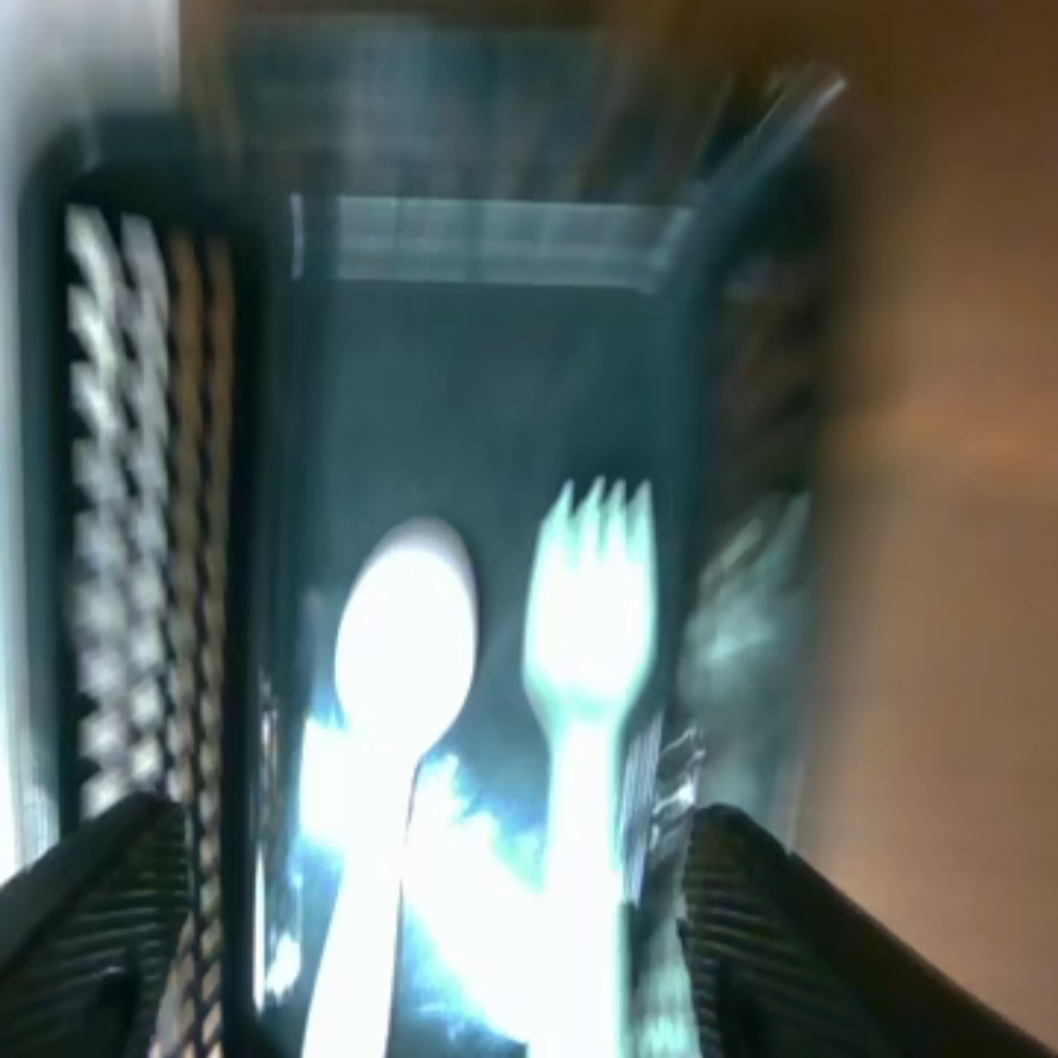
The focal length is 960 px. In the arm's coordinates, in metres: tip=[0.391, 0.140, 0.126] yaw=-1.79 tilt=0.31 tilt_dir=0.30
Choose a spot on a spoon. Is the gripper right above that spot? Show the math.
Spoon: at (409, 621)
Going straight down, the gripper lands at: (521, 581)
Gap right in the picture ≈ -0.027 m
Gap up in the picture ≈ -0.011 m
Picture right, in the arm's axes = (cos(yaw), sin(yaw)) = (cos(-1.79), sin(-1.79)) = (-0.217, -0.976)
Picture up, in the arm's axes = (-sin(yaw), cos(yaw)) = (0.976, -0.217)
Move = gap right * picture right + gap up * picture up = -0.027 * (-0.217, -0.976) + (-0.011) * (0.976, -0.217) = (-0.005, 0.029) m
Goal = tip + move = (0.391, 0.140) + (-0.005, 0.029) = (0.386, 0.169) m
Distance to move = sqrt((-0.005)^2 + 0.029^2) = 0.029 m
Lined up (within 0.02 m)? 0.029 >= 0.02, so no
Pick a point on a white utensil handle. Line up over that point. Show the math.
White utensil handle: at (586, 912)
Going straight down, the gripper lands at: (521, 581)
Gap right in the picture ≈ 0.018 m
Gap up in the picture ≈ -0.086 m
Picture right, in the arm's axes = (cos(yaw), sin(yaw)) = (cos(-1.79), sin(-1.79)) = (-0.217, -0.976)
Picture up, in the arm's axes = (-sin(yaw), cos(yaw)) = (0.976, -0.217)
Move = gap right * picture right + gap up * picture up = 0.018 * (-0.217, -0.976) + (-0.086) * (0.976, -0.217) = (-0.088, 0.001) m
Goal = tip + move = (0.391, 0.140) + (-0.088, 0.001) = (0.303, 0.141) m
Distance to move = sqrt((-0.088)^2 + 0.001^2) = 0.088 m
Lined up already (within 0.02 m)? 0.088 >= 0.02, so no
